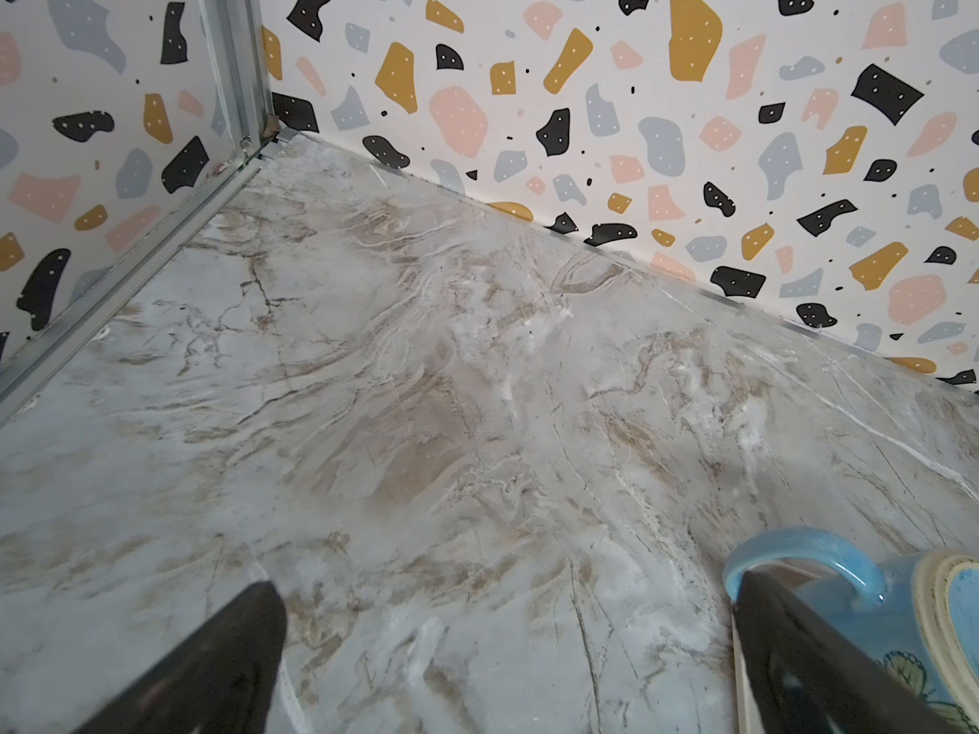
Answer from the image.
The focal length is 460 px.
Q1. To center the gripper on the blue-based mug, go left or right? Answer in a sentence.
A1. It's right for the blue-based mug.

Q2. In the direction the gripper is pointing, how far off is the blue-based mug? No need to be exact. Tell me briefly.
A2. The blue-based mug: 6 cm.

Q3. in gripper-cam coordinates, is the blue-based mug an up move or a down move? Answer in a sentence.
A3. Shift down.

